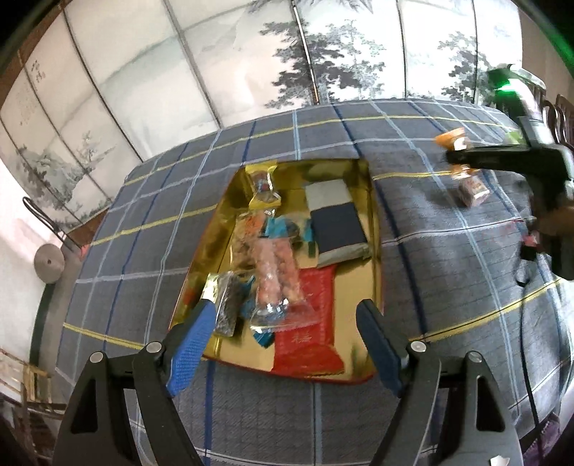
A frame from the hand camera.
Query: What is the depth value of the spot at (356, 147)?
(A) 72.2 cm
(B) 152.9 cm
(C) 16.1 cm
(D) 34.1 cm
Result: (D)
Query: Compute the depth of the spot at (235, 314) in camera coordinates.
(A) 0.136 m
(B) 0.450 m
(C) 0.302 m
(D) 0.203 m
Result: (D)
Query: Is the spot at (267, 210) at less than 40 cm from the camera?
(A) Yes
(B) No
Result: (A)
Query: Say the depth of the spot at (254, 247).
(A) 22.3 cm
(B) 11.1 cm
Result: (A)
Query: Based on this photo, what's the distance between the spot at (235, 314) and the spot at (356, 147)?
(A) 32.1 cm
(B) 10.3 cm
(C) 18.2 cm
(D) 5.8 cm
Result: (A)
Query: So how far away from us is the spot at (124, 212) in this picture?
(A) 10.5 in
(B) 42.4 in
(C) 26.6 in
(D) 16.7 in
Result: (D)
